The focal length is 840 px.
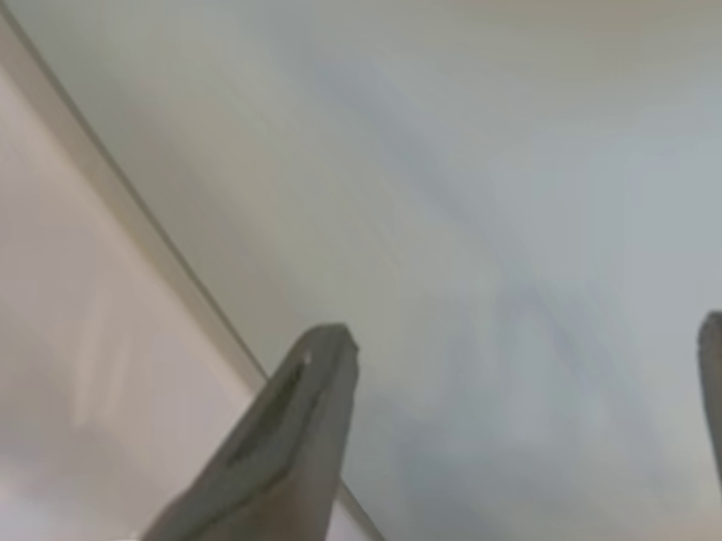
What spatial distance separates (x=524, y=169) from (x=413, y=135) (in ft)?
0.097

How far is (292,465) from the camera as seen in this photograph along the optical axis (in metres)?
0.085

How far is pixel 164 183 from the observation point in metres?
0.226

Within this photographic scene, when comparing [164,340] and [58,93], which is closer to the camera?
[58,93]

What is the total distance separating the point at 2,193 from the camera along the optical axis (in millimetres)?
238

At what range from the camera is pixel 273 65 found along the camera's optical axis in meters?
0.193

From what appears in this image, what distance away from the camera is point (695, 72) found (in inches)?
6.94

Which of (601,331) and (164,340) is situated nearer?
(601,331)

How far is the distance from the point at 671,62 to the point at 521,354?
0.396 ft

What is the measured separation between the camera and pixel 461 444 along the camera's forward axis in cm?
31.8

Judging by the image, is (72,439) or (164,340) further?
(72,439)

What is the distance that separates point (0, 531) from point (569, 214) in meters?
0.328

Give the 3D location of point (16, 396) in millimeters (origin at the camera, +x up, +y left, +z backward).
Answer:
(-45, 118, -322)

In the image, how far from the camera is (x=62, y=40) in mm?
195

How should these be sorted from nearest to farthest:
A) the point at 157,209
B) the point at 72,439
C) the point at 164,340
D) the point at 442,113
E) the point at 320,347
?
the point at 320,347
the point at 442,113
the point at 157,209
the point at 164,340
the point at 72,439

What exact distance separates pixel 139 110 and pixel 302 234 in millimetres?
54

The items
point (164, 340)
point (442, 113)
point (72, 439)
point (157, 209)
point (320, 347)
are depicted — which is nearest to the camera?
point (320, 347)

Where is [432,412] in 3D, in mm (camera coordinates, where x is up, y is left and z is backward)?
(-52, -27, -302)

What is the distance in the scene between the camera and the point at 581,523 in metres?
0.363

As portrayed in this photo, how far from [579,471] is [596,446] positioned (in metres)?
0.021

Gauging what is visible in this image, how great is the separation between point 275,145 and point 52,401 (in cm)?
16.0

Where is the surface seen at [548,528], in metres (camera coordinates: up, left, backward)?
(-0.117, -0.085, -0.368)

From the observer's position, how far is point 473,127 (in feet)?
0.650
